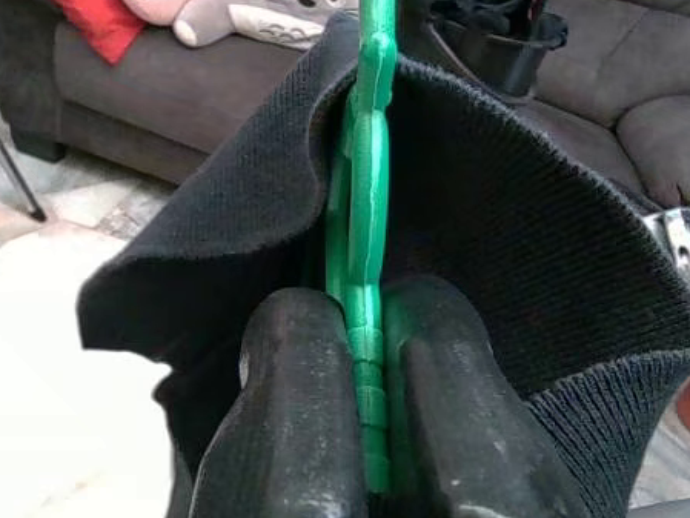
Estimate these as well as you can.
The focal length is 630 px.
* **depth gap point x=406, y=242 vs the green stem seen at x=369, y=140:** 23 mm
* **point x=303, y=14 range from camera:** 1439 mm
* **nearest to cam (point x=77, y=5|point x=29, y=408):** point x=29, y=408
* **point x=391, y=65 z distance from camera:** 92 mm
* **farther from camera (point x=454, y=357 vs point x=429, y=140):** point x=429, y=140
